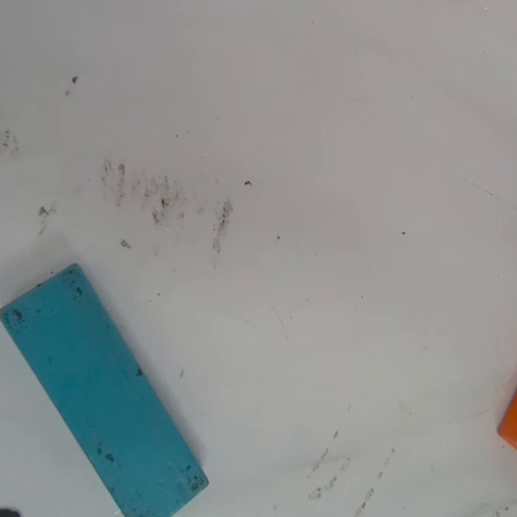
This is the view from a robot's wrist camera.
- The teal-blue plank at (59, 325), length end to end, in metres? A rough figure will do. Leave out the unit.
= 0.09
